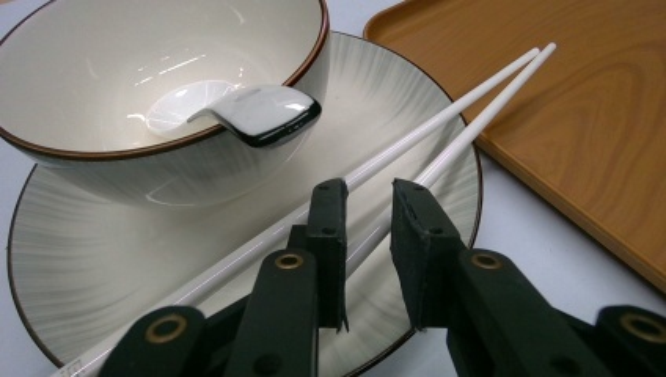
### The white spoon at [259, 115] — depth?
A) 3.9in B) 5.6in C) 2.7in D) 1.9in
C) 2.7in

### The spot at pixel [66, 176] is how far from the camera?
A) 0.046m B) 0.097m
B) 0.097m

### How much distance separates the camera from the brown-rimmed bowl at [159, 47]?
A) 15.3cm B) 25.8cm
A) 15.3cm

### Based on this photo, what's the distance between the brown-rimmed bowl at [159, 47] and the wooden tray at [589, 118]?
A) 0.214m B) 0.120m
A) 0.214m

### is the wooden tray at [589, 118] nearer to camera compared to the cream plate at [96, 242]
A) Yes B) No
B) No

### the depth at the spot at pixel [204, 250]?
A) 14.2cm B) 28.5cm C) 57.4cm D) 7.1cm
A) 14.2cm

